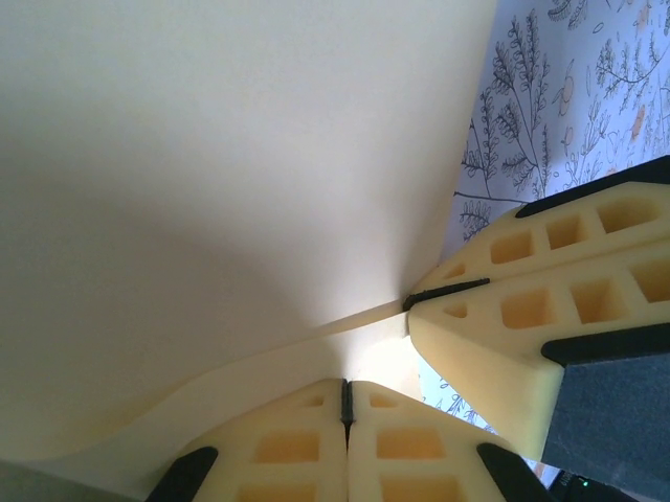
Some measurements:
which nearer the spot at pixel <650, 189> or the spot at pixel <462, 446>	the spot at pixel <462, 446>
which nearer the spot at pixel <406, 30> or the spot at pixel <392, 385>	the spot at pixel <406, 30>
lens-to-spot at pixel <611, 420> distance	74 mm
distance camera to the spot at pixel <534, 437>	82 mm
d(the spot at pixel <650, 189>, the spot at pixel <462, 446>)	67 mm
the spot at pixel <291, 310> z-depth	77 mm
